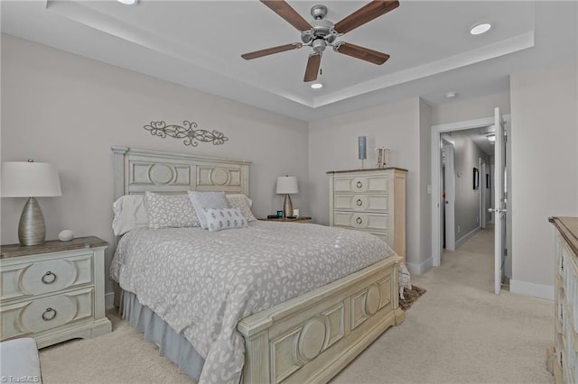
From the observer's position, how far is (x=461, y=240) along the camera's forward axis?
241 inches

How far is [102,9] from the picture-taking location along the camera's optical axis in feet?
7.37

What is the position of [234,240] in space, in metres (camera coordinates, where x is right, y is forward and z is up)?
(-0.40, 2.08, -0.36)

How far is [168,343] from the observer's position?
74.1 inches

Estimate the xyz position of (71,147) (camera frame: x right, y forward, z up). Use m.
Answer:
(-2.04, 2.64, 0.42)

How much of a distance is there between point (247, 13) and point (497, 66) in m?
2.60

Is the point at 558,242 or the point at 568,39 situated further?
the point at 568,39

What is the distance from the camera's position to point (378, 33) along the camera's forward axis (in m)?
2.60

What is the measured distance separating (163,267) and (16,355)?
98 centimetres

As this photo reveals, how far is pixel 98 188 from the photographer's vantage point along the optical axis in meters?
2.79

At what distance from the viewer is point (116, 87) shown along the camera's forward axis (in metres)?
2.92

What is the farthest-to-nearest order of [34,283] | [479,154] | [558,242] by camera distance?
[479,154], [34,283], [558,242]

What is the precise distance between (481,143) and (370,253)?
7251 millimetres

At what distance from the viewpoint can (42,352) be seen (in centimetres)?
202

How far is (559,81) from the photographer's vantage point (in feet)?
9.49

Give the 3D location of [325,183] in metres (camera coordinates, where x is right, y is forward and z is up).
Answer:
(0.65, 5.05, 0.15)

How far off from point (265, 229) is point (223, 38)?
187cm

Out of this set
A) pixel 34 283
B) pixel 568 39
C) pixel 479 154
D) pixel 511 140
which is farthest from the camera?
pixel 479 154

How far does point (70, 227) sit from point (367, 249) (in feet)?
8.74

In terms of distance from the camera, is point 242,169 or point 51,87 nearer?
point 51,87

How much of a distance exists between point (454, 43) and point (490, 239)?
565 cm

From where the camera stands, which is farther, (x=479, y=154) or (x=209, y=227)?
(x=479, y=154)

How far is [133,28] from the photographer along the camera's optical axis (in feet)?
8.18
